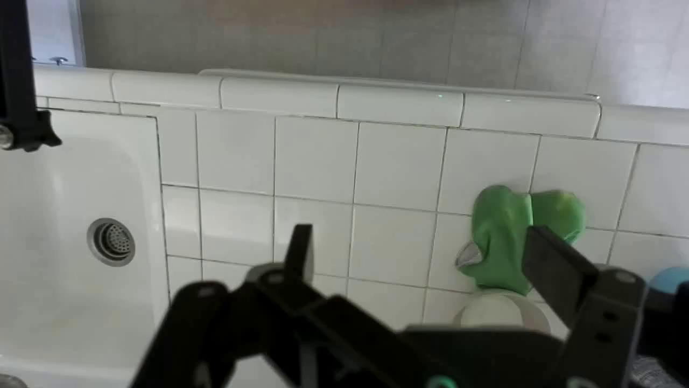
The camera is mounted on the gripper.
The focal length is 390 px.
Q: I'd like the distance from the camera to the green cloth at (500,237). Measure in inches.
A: 20 in
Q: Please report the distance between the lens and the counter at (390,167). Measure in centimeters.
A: 52 cm
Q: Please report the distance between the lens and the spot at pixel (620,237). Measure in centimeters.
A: 50 cm
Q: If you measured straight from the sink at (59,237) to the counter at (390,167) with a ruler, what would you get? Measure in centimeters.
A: 77 cm
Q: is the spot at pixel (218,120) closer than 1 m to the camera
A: yes
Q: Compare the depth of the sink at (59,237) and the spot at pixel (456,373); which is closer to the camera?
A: the spot at pixel (456,373)
